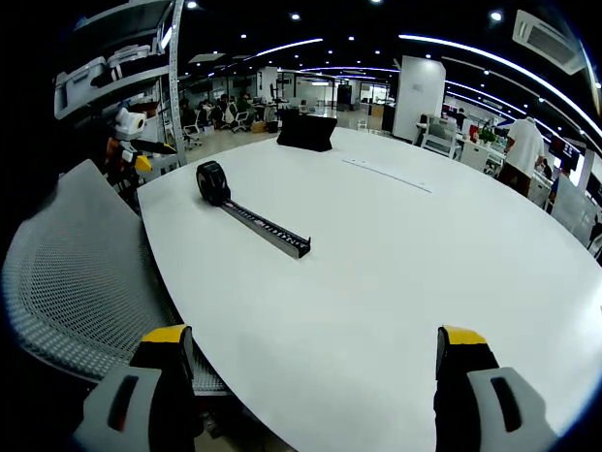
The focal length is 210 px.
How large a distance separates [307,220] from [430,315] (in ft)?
0.823

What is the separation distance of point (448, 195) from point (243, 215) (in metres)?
0.538

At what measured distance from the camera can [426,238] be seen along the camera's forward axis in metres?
0.322

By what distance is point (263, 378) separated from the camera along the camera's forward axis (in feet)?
0.504

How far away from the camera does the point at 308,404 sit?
132 millimetres

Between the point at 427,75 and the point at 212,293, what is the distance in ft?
19.499

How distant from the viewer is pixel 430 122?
2267 mm

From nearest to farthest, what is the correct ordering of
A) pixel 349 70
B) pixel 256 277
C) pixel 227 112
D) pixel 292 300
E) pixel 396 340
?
pixel 396 340
pixel 292 300
pixel 256 277
pixel 227 112
pixel 349 70

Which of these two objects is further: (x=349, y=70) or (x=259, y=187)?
(x=349, y=70)

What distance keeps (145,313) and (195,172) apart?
0.516 meters

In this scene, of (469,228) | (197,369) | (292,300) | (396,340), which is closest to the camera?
(197,369)

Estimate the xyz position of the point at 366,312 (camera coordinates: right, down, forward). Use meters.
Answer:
(0.076, 0.100, 0.214)

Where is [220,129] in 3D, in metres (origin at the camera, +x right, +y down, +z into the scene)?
(-2.215, -2.647, 4.889)

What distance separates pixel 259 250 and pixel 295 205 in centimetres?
14.1

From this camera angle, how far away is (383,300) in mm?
226

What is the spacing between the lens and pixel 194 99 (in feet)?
15.740

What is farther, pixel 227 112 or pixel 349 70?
pixel 349 70

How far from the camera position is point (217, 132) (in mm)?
4849

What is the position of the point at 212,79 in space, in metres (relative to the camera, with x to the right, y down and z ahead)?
(-2.799, -4.611, 4.784)

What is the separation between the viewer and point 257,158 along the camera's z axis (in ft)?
2.161

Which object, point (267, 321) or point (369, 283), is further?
point (369, 283)

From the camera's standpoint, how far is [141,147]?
14.71 inches

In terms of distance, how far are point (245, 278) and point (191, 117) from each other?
16.506ft
